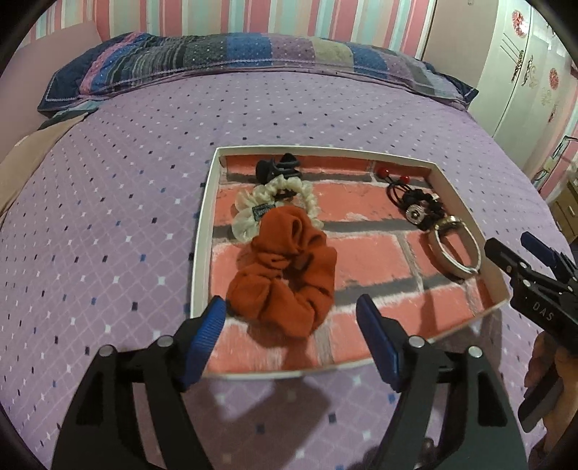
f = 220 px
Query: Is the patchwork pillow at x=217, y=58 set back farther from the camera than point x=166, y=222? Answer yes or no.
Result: Yes.
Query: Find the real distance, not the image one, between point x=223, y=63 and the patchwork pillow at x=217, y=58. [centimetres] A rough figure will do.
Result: Approximately 3 centimetres.
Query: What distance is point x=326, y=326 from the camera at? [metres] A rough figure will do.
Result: Roughly 0.17 metres from the viewpoint.
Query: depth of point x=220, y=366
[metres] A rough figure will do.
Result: Its depth is about 0.14 metres.
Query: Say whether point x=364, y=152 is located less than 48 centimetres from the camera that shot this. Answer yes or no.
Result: Yes.
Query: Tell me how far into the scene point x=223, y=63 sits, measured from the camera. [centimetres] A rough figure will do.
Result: Looks like 58 centimetres.
